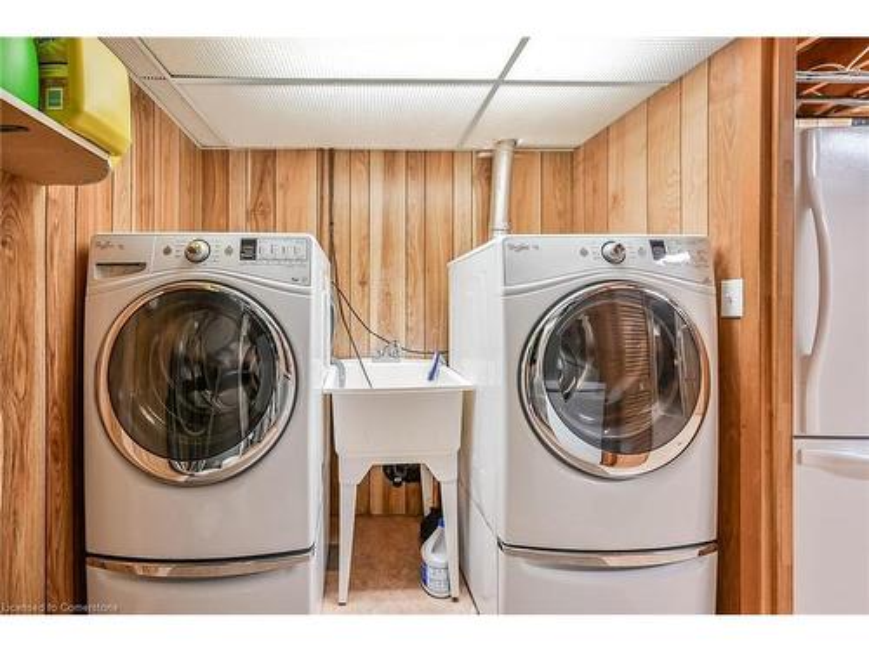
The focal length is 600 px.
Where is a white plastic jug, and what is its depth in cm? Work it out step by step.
Pixel: (435, 565)
Edges: (435, 596), (438, 521)
Size in the image = sqrt((438 - 435)**2 + (596 - 521)**2) = 75 px
Physical size ~ 27.9 cm
Depth = focal length * physical size / size in the image = 600 * 27.9 / 75 = 223.2 cm
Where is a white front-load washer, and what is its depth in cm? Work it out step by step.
Pixel: (205, 424)
Edges: (205, 233), (205, 611)
Size in the image = 611 - 233 = 378 px
Physical size ~ 113.0 cm
Depth = focal length * physical size / size in the image = 600 * 113.0 / 378 = 179.4 cm
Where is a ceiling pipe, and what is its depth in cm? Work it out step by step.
Pixel: (501, 186)
Edges: (499, 236), (504, 141)
Size in the image = sqrt((504 - 499)**2 + (236 - 141)**2) = 95 px
Physical size ~ 44.9 cm
Depth = focal length * physical size / size in the image = 600 * 44.9 / 95 = 283.6 cm
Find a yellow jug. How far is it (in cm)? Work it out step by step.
Pixel: (86, 91)
Edges: (51, 39), (126, 150)
Size in the image = sqrt((126 - 51)**2 + (150 - 39)**2) = 134 px
Physical size ~ 31.9 cm
Depth = focal length * physical size / size in the image = 600 * 31.9 / 134 = 142.8 cm
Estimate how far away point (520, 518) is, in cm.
183.2
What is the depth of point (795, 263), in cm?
174.4
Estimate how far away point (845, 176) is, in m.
1.73
